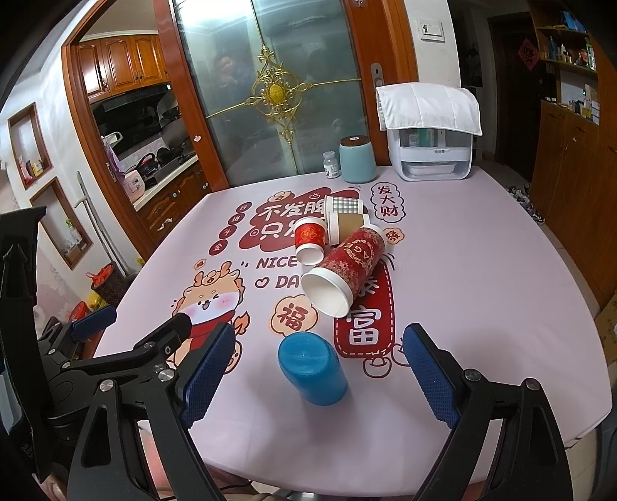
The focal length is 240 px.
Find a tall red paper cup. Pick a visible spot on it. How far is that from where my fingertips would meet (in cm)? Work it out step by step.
Where the fingertips would meet: pixel (320, 329), depth ≈ 12.9 cm
Tall red paper cup: pixel (335, 272), depth ≈ 33.6 cm
Forward = object depth - fingertip depth = 33.6 - 12.9 = 20.7 cm
Right of the fingertips ≈ 2.2 cm
Down from the fingertips ≈ -2.6 cm
Straight-line distance = √(forward² + right² + down²) = √(20.7² + 2.2² + (-2.6)²) = 21.0 cm
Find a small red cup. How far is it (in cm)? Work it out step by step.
Location: (309, 230)
Edges: (294, 241), (325, 241)
Span in the image = 325 - 294 = 31 px
Real span ≈ 6.0 cm
Distance from the camera = focal length × real span / span in the image = 240 × 6.0 / 31 = 46.5 cm
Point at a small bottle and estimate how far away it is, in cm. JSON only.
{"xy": [331, 164], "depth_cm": 74.7}
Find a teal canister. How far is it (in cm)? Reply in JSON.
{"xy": [358, 167], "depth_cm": 67.4}
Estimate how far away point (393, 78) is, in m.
0.581
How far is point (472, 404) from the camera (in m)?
0.060
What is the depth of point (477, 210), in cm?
51.1
